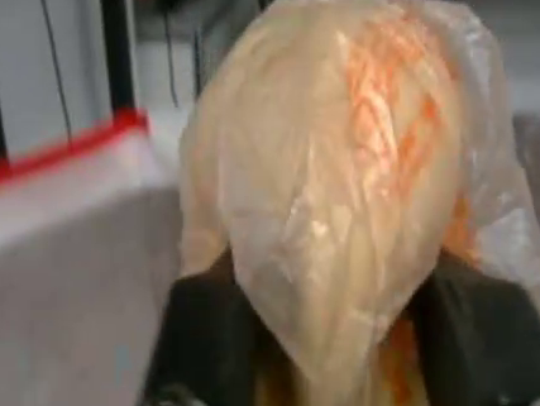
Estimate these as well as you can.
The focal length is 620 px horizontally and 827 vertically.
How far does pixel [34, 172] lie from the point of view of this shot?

10.8 in.

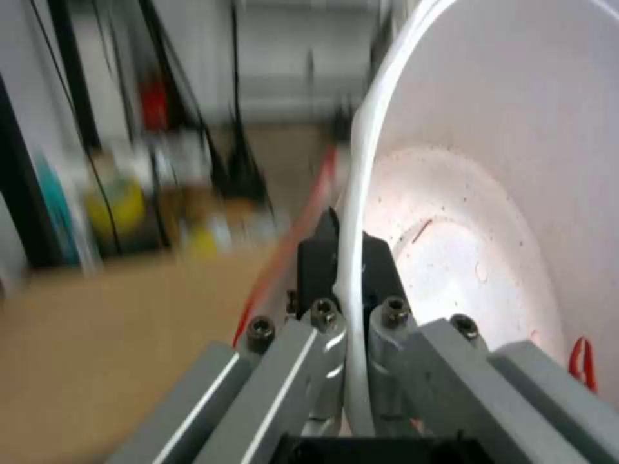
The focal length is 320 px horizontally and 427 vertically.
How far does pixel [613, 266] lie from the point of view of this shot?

8.0 in.

